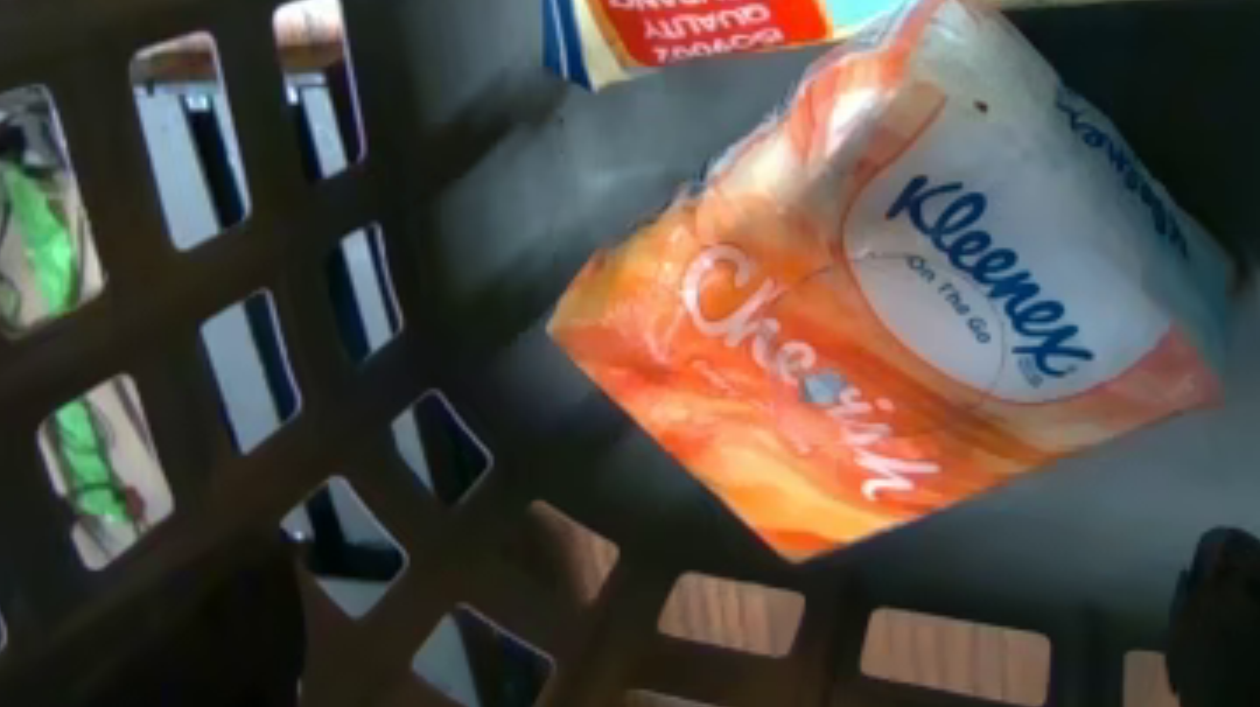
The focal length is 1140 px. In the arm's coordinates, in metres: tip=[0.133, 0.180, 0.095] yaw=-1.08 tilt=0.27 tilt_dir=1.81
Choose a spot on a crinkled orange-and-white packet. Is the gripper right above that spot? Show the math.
Crinkled orange-and-white packet: at (911, 309)
Spot straight below the gripper: (821, 338)
Gap right in the picture ≈ 0.010 m
Gap up in the picture ≈ 0.007 m
Picture right, in the arm's axes = (cos(yaw), sin(yaw)) = (cos(-1.08), sin(-1.08)) = (0.471, -0.882)
Picture up, in the arm's axes = (-sin(yaw), cos(yaw)) = (0.882, 0.471)
Move = gap right * picture right + gap up * picture up = 0.010 * (0.471, -0.882) + 0.007 * (0.882, 0.471) = (0.011, -0.006) m
Target = tip + move = (0.133, 0.180) + (0.011, -0.006) = (0.144, 0.174) m
Length of the move = sqrt(0.011^2 + (-0.006)^2) = 0.013 m
Lined up (within 0.02 m)? 0.013 < 0.02, so yes
